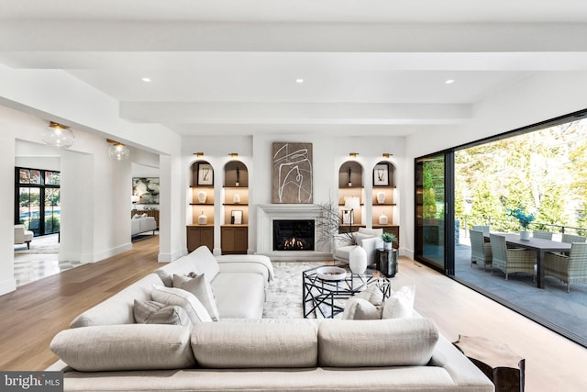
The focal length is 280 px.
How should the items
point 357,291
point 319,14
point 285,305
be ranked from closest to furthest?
1. point 319,14
2. point 357,291
3. point 285,305

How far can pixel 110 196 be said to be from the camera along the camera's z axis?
6.35m

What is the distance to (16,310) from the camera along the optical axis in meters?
3.39

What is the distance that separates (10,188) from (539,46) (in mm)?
6490

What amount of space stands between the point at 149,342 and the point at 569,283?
5259mm

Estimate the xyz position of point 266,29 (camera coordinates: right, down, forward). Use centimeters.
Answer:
(-21, -131, 219)

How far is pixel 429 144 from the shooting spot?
548 cm

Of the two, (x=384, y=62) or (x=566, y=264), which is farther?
(x=566, y=264)

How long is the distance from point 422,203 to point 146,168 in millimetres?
9707

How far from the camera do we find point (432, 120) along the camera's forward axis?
430 centimetres

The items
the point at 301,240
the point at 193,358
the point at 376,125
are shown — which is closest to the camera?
the point at 193,358

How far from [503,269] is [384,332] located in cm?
449

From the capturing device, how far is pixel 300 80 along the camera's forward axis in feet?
11.0

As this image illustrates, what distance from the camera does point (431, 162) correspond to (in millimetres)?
5566

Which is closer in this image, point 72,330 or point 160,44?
point 72,330

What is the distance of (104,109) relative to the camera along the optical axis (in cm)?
383

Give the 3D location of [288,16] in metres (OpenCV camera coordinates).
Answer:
(-0.04, -1.36, 2.10)

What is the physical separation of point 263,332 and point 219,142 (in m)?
5.82

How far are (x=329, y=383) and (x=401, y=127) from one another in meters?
5.32

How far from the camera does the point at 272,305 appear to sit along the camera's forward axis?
11.4 feet

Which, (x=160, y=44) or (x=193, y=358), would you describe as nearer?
(x=193, y=358)

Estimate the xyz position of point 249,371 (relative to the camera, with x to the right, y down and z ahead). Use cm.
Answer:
(-21, 84, 133)

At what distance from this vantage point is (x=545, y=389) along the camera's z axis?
6.66 ft
